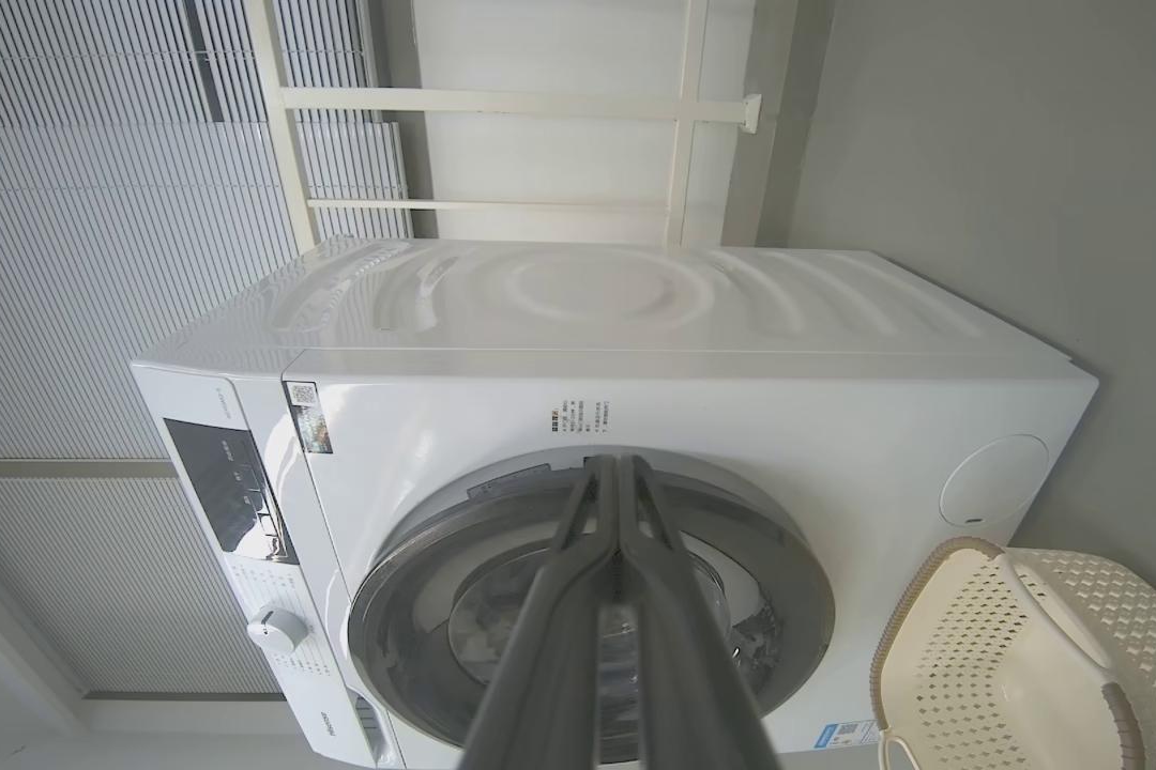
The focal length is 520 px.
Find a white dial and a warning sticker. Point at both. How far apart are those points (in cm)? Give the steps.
White dial: pixel (277, 629), depth ≈ 52.1 cm
Warning sticker: pixel (577, 415), depth ≈ 40.4 cm
Difference across the image ≈ 38.2 cm
Depth difference = 52.1 - 40.4 = 11.7 cm
Distance = sqrt(difference across the image^2 + depth difference^2) = sqrt(38.2^2 + 11.7^2) = 40.0 cm
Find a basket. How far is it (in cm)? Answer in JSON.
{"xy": [1044, 672], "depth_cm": 49.6}
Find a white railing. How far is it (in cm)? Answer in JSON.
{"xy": [682, 110], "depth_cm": 96.2}
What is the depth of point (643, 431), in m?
0.414
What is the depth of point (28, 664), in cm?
162.7
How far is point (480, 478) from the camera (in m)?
0.421
